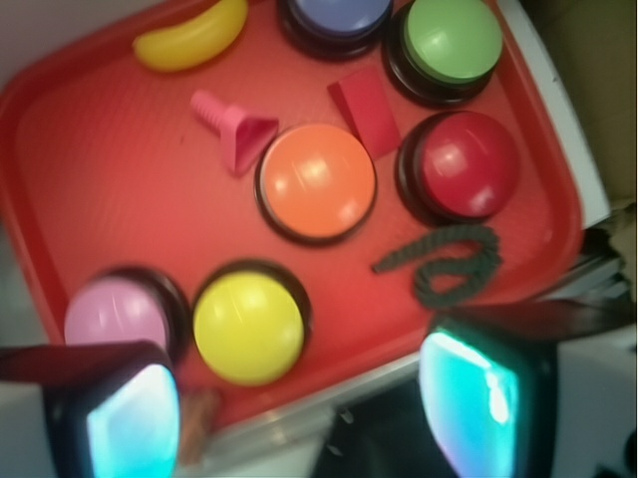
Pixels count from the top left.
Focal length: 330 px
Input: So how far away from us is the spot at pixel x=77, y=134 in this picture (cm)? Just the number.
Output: 23.9
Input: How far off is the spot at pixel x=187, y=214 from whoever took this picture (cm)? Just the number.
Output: 24.1
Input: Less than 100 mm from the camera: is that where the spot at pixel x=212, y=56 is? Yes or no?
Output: No
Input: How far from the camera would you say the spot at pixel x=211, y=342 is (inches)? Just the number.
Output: 8.3
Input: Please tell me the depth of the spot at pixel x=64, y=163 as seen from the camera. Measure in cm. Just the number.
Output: 23.8
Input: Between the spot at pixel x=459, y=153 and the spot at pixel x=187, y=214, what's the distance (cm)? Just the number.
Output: 19.4
